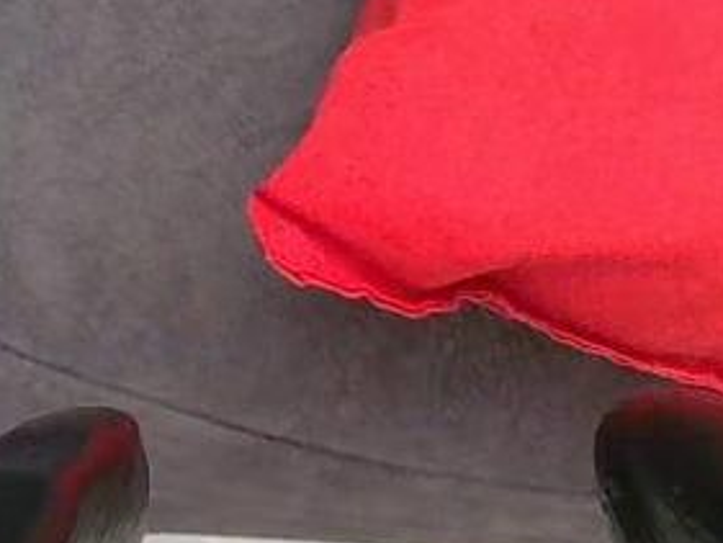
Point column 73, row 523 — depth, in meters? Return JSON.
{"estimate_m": 0.07}

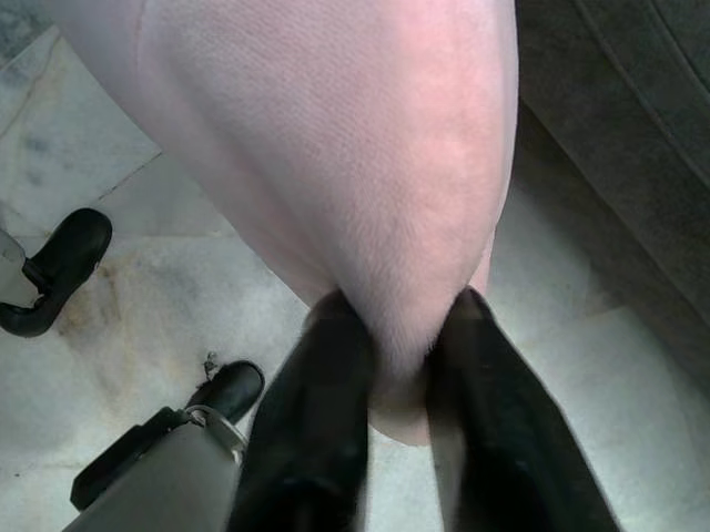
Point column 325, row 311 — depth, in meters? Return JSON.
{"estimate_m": 0.07}

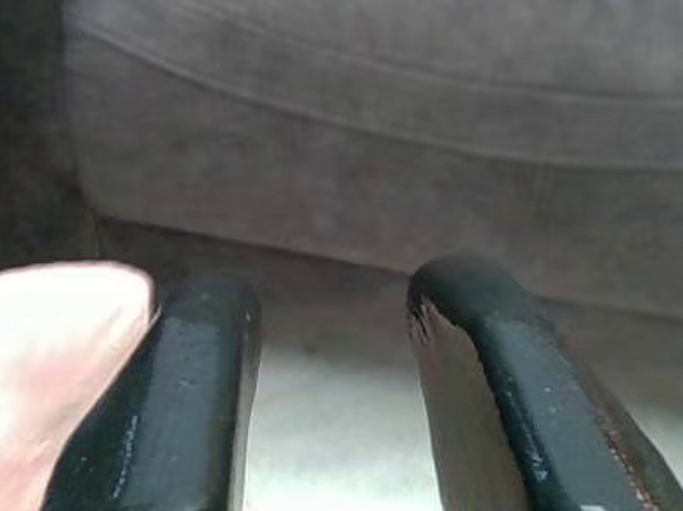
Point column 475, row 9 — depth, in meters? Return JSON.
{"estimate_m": 0.39}

